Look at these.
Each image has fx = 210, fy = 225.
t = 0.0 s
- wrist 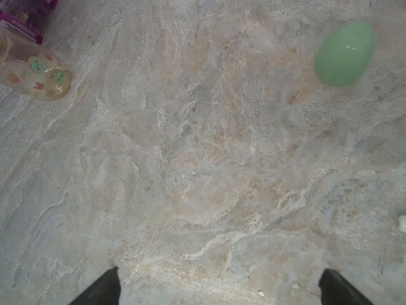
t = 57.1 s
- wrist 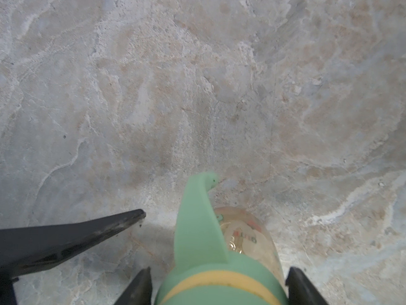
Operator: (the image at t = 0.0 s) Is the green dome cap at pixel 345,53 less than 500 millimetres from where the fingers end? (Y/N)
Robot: Y
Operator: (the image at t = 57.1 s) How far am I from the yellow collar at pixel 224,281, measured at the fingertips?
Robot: 26 millimetres
